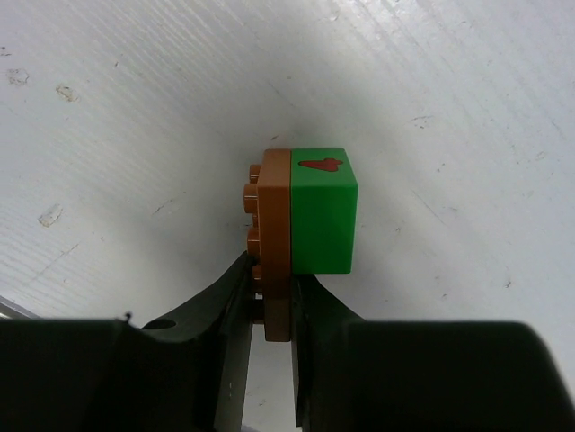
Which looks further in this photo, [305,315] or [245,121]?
[245,121]

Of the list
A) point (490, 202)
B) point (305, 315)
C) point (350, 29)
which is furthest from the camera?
point (490, 202)

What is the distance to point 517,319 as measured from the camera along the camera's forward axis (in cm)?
16.9

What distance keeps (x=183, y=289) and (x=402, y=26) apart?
0.436ft

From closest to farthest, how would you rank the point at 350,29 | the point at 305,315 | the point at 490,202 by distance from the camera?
the point at 305,315, the point at 350,29, the point at 490,202

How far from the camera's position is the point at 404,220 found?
0.459 ft

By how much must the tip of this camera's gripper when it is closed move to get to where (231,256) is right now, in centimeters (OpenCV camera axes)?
(-1.8, -0.1, 0.0)

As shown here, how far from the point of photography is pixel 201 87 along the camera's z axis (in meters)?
0.116

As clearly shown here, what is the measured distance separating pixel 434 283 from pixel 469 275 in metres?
0.016

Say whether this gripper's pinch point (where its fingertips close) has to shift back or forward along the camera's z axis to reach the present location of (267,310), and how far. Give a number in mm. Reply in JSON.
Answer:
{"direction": "back", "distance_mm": 26}

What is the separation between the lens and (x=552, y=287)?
0.159m

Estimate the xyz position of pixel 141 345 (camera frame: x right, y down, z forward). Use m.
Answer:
(-0.016, 0.014, 0.039)

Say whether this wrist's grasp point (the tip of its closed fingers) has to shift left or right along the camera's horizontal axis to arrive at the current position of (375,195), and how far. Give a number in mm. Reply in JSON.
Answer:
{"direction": "right", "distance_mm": 40}

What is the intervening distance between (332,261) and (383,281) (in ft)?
0.175

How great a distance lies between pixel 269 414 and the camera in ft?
0.676

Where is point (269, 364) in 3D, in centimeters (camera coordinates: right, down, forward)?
(-1.0, 7.5, 18.4)

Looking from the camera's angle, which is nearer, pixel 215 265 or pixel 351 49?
pixel 351 49

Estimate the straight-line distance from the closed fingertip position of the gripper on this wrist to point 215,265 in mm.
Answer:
25

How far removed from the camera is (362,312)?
0.165 m

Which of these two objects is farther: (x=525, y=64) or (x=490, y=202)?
(x=490, y=202)

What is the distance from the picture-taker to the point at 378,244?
146 mm

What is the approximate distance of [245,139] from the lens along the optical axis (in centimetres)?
12.4

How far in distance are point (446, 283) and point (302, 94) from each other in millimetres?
105

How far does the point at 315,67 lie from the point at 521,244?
113 mm

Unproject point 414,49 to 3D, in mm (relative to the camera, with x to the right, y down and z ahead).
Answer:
(40, -54, 110)

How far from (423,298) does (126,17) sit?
0.519ft

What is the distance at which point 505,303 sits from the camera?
16.4cm
